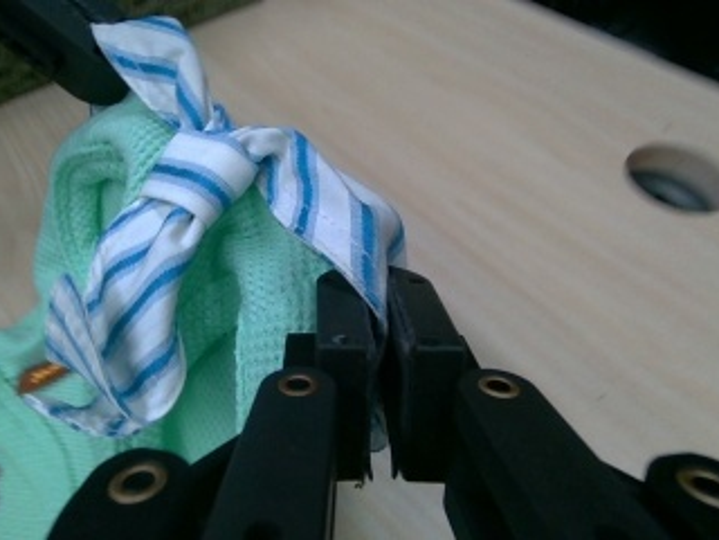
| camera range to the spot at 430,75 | 299 mm |
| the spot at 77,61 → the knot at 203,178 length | 81 mm |
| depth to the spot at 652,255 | 224 mm |
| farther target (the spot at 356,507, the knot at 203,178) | The spot at 356,507 |
